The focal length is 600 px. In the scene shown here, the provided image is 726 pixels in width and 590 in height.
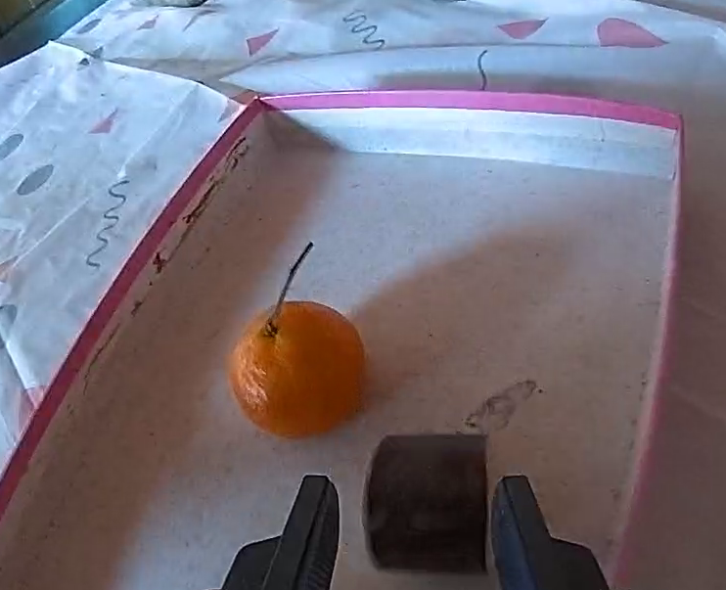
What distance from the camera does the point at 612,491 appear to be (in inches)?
5.68

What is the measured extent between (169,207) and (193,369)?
0.219ft

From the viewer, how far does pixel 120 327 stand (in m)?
0.217

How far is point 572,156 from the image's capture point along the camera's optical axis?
0.215m

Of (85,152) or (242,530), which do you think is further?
(85,152)

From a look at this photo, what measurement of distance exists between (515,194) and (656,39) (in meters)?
0.106

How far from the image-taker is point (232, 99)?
0.319 meters

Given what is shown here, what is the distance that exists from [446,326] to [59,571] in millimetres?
162

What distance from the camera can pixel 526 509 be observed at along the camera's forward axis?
0.098 m

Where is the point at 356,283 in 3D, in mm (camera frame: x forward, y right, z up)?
(215, -2, 4)

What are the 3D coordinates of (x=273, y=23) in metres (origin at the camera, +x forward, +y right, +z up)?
(0.383, -0.064, 0.187)

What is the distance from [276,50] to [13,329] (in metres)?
0.228

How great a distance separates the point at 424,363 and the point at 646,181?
0.108 meters

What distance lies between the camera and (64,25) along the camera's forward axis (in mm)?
619

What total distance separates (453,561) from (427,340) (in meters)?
0.077

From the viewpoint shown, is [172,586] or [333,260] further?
[333,260]

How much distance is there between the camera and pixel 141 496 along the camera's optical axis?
187mm

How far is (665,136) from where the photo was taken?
7.29 inches

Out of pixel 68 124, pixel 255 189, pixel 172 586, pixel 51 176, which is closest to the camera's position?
pixel 172 586

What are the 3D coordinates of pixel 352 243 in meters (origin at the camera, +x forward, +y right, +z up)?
(0.227, -0.004, 0.020)

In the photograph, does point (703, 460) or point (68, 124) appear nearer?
point (703, 460)

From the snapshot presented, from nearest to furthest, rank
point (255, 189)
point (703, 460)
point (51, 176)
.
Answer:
1. point (703, 460)
2. point (255, 189)
3. point (51, 176)

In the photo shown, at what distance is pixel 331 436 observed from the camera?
18.0 centimetres
